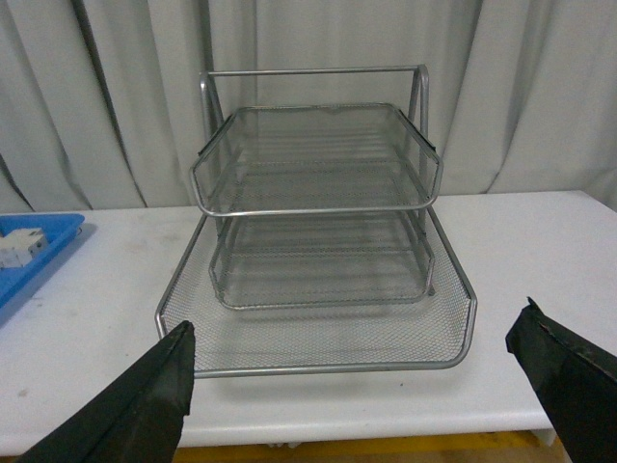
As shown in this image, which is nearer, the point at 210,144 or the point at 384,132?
the point at 210,144

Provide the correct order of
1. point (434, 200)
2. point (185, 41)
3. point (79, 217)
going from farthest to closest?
point (79, 217), point (185, 41), point (434, 200)

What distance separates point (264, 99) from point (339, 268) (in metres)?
0.316

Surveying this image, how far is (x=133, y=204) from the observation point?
0.748 m

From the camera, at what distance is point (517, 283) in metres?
0.538

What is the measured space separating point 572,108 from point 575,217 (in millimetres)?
189

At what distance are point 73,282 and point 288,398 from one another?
388 millimetres

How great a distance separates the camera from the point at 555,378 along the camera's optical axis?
0.276 feet

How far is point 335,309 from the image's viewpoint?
0.493m

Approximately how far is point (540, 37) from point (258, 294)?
1.928ft

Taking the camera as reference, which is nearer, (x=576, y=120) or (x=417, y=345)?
(x=417, y=345)

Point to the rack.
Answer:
(318, 208)

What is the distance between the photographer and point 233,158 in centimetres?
61.5

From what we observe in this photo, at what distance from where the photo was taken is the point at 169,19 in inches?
22.15

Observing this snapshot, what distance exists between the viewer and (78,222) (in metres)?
0.658

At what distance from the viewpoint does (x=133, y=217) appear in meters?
0.733

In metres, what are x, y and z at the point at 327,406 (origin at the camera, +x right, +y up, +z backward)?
(0.018, -0.167, -0.375)

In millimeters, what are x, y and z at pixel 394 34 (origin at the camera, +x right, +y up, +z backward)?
(135, 318, -600)
